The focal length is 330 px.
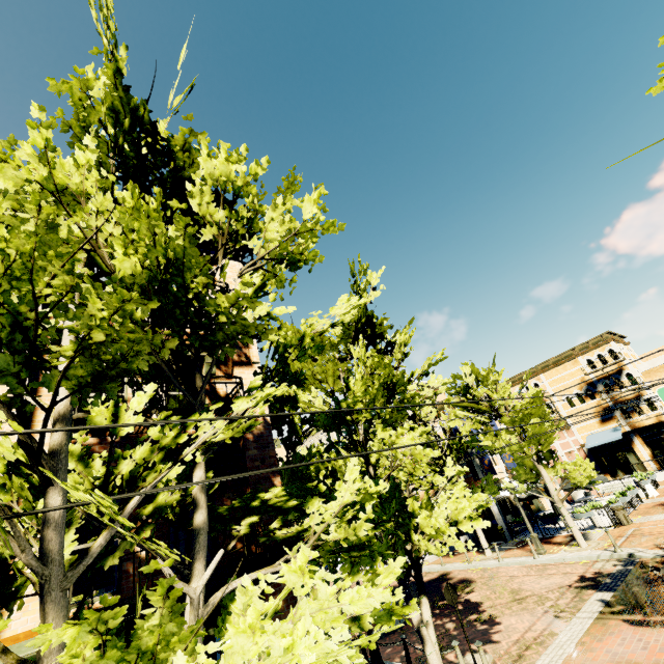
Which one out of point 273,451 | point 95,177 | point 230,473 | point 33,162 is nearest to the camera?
point 33,162

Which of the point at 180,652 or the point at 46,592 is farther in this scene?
the point at 46,592

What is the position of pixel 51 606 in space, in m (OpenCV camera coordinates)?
(-2.39, 2.34, 2.83)

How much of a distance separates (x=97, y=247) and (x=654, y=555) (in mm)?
19946

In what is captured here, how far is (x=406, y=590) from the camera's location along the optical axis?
828 centimetres

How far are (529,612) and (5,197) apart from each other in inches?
659

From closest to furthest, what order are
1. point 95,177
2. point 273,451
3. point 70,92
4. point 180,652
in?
point 180,652 < point 95,177 < point 70,92 < point 273,451

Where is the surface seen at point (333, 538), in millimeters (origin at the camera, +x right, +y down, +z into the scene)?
(19, 2562, 4109)

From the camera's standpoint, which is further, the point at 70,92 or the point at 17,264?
the point at 70,92

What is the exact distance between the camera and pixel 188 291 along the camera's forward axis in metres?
3.98

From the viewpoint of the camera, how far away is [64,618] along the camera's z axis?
2.88m

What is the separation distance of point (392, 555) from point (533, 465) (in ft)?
45.8

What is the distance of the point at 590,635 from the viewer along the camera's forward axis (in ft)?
29.5

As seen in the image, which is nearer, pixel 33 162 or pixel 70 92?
pixel 33 162

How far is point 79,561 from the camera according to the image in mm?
3016

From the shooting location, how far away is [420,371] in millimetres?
10352

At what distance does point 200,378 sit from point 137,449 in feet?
4.21

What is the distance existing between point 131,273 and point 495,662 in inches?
511

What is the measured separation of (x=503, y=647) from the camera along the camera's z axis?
9.67m

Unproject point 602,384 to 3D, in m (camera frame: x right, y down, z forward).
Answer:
(25.91, 5.02, 31.83)

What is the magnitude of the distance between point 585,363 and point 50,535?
134ft

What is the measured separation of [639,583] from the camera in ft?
36.2

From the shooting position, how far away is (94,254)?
15.1ft
